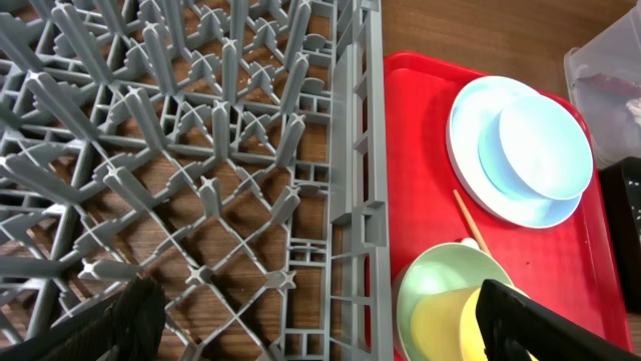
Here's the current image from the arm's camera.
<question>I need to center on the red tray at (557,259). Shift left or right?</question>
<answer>right</answer>
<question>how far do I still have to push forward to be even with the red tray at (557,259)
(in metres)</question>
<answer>around 0.214 metres</answer>
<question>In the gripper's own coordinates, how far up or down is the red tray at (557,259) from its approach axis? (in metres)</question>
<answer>0.164 metres down</answer>
